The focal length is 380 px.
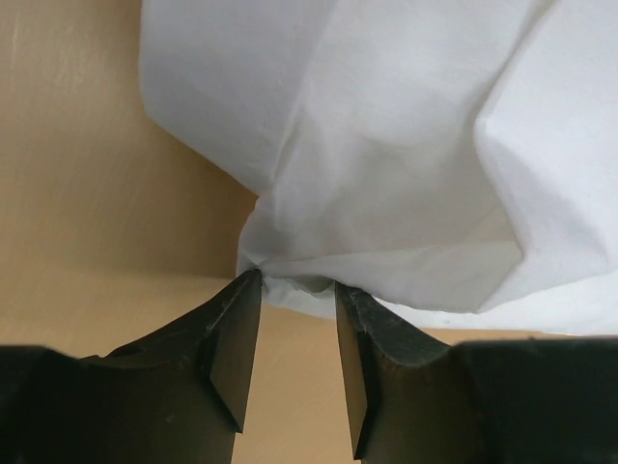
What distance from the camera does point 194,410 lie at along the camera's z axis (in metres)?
0.068

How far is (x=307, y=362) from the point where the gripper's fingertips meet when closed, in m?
0.068

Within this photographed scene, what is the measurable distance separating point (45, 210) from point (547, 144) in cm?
17.3

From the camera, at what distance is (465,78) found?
116 millimetres

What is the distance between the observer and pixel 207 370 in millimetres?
76

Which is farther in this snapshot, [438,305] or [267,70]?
[438,305]

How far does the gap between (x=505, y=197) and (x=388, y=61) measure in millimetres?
73

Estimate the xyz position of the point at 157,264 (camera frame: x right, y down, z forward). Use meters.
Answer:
(-0.056, 0.010, 0.137)

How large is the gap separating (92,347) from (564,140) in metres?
0.201

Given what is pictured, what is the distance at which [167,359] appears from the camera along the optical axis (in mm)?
66

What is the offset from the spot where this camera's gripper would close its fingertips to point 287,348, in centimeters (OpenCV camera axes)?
(-0.6, 3.8, 3.6)

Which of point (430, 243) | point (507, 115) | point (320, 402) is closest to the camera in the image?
point (507, 115)

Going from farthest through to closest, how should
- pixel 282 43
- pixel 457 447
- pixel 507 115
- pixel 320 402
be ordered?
pixel 320 402, pixel 507 115, pixel 282 43, pixel 457 447

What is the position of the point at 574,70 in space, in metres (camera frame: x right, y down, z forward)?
(0.087, -0.055, 0.123)

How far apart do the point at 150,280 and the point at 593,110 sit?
174 millimetres

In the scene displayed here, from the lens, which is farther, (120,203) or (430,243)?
(430,243)

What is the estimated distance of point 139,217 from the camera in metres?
0.124

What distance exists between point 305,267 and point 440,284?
2.39 inches

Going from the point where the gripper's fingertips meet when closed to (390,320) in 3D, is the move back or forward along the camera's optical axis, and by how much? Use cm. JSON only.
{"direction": "back", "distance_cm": 5.6}

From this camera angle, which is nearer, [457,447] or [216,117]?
[457,447]

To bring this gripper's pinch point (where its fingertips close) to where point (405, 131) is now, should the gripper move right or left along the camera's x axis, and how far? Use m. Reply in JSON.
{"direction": "right", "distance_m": 0.036}

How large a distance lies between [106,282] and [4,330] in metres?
0.042

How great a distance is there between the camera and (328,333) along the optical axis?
0.612 feet

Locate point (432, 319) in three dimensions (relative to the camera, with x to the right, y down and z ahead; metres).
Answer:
(0.059, 0.040, 0.186)

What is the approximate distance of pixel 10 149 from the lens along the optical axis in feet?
0.336

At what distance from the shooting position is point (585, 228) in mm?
164

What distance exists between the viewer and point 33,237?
0.119 m
